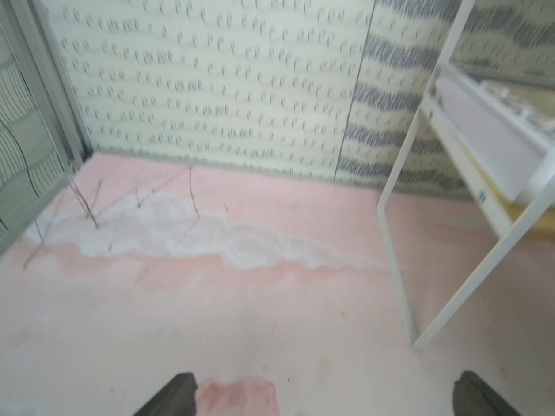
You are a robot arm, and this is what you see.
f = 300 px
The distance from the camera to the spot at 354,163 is 18.6 in.
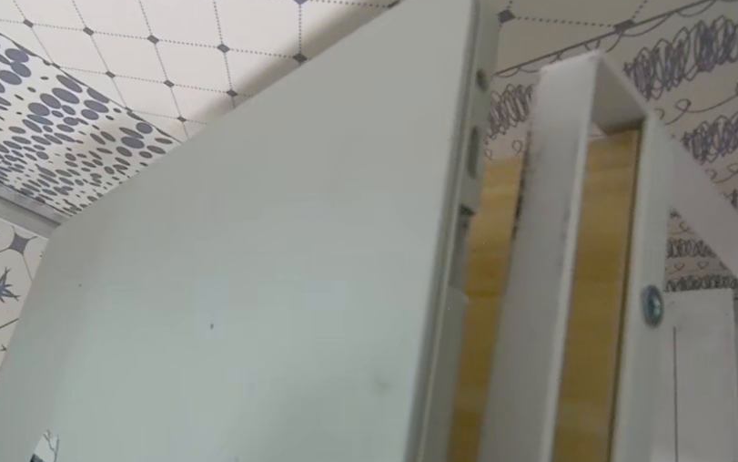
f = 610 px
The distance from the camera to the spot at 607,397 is 4.8 in.
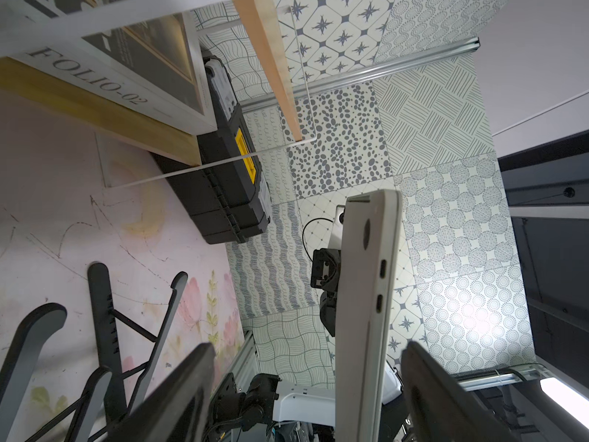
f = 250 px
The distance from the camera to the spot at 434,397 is 2.8 in.
